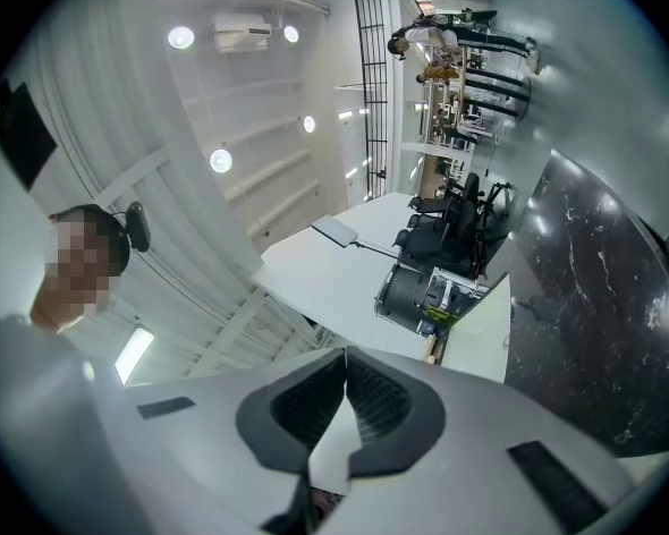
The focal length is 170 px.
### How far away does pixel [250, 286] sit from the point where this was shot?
~2.34 meters

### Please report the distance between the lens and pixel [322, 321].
~1.66 meters

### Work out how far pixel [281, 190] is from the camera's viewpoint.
~6.03 meters

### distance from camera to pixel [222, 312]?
~2.06 meters

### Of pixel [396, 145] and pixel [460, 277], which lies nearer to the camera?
pixel [460, 277]

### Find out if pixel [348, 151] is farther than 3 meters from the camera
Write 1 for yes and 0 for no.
1

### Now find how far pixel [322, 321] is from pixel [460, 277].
~1.34 meters

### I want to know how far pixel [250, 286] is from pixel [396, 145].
~6.05 meters

